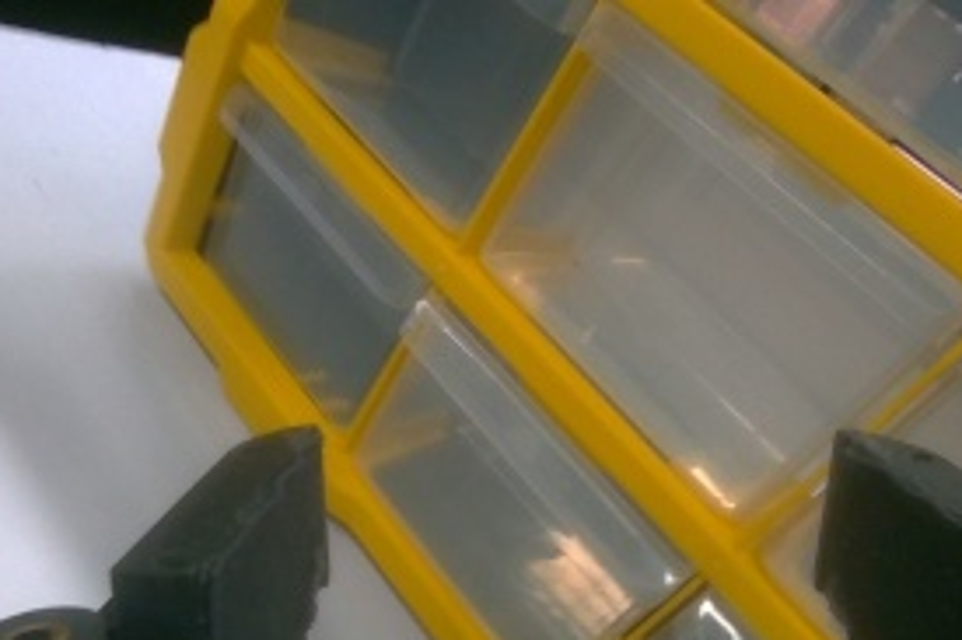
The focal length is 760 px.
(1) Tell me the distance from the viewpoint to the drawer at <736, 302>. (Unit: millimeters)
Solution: Approx. 198 millimeters.
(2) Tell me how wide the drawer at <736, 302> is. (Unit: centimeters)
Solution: Approx. 8.0 centimeters.
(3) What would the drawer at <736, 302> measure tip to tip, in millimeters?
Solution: Approx. 113 millimeters.
